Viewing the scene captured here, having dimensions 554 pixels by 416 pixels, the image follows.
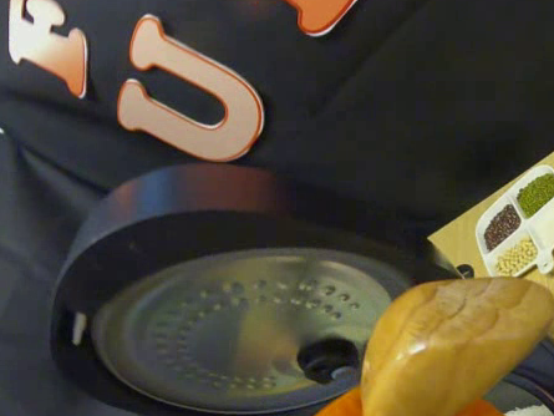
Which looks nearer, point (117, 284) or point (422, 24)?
point (117, 284)

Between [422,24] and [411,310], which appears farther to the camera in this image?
[422,24]

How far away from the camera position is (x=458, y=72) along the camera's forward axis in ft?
1.59

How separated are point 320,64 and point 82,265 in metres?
0.49

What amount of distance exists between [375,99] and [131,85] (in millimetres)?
415

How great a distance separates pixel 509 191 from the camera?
52.7 cm

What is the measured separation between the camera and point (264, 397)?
283 mm

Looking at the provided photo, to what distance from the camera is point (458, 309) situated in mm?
76

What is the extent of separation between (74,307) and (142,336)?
0.179 ft

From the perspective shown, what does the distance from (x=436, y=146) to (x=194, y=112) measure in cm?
40.3

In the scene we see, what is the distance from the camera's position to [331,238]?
155mm

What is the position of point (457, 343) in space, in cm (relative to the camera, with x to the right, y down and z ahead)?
(3.5, 3.2, 7.0)

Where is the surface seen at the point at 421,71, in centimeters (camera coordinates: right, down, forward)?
(19.4, -22.1, 50.5)

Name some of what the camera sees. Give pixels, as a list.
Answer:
- lid [233, 329]

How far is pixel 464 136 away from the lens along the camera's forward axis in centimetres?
55.7

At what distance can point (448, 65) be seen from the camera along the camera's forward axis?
483mm

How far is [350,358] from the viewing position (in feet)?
0.80

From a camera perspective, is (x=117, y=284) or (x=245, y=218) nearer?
(x=245, y=218)
